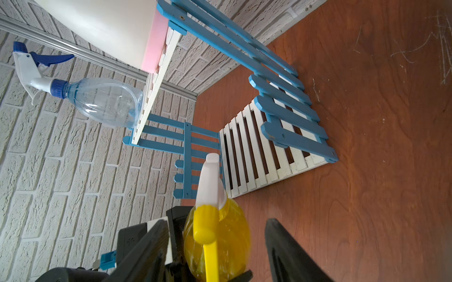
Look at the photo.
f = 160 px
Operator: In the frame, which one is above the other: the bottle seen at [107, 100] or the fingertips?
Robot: the bottle seen at [107, 100]
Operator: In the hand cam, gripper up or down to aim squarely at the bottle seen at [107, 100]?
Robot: up
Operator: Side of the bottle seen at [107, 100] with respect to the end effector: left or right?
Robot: left
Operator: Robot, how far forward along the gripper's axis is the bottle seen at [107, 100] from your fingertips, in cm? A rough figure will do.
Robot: 24 centimeters
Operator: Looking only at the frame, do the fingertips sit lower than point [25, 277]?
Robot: no
